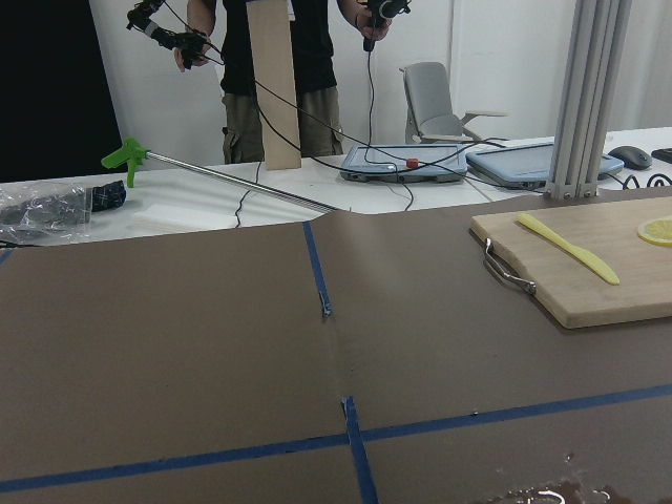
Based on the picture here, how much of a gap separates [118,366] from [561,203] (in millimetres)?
598

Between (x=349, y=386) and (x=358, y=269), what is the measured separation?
193 mm

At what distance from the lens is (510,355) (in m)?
0.421

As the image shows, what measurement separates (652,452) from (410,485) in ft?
0.547

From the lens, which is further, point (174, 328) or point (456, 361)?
point (174, 328)

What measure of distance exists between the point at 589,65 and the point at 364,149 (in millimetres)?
695

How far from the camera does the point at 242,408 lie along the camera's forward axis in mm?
379

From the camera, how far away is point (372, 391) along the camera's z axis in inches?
15.36

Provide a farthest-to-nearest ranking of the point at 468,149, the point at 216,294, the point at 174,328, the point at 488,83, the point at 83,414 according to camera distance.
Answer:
the point at 488,83, the point at 468,149, the point at 216,294, the point at 174,328, the point at 83,414

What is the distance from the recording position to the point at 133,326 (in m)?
0.486

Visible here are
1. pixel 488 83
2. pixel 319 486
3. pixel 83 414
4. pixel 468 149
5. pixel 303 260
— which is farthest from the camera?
pixel 488 83

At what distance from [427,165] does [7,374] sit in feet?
3.021

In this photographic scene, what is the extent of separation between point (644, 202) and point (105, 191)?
0.992 metres

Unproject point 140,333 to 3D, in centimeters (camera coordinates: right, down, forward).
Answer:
(-19.1, 7.6, 47.4)

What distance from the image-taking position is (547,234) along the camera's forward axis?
0.573 metres

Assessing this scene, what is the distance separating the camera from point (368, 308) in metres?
0.495

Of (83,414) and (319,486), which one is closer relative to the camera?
(319,486)

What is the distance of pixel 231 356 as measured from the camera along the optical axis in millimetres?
437

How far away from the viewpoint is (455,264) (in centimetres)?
56.9

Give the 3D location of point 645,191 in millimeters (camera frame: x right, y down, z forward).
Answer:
(465, -95, 733)

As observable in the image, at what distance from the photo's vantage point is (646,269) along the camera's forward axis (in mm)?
503

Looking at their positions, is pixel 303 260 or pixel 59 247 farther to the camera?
pixel 59 247

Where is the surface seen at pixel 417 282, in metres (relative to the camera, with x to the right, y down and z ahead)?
(0.088, 0.031, 0.534)
